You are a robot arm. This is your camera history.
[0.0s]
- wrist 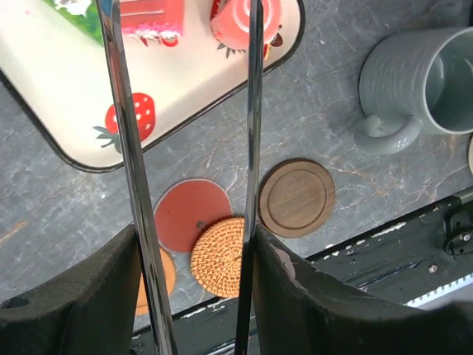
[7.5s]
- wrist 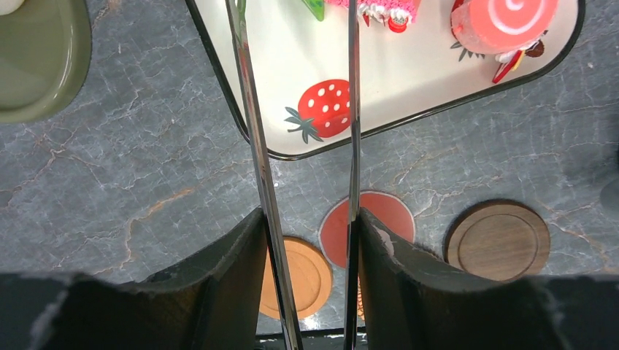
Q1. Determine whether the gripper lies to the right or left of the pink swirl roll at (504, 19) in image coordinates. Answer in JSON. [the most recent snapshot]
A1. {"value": "left"}

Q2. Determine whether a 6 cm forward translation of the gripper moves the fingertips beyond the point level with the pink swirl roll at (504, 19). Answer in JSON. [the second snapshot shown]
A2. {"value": false}

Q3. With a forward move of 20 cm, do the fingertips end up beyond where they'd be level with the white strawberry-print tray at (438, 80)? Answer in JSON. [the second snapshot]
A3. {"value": true}

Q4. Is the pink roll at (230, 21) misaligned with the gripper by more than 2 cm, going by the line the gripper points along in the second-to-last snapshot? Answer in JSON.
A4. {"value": true}

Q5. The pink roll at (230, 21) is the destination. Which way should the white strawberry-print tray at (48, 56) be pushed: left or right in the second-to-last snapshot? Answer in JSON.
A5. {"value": "right"}

